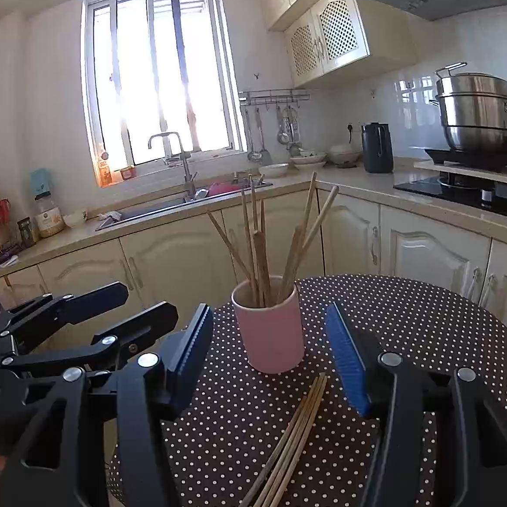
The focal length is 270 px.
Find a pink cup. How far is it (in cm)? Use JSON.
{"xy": [271, 332], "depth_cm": 29.3}
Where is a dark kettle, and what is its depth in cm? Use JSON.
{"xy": [377, 154], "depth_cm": 106.7}
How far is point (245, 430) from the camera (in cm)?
24.1
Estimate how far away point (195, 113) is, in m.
1.475
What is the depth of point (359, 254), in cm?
98.6
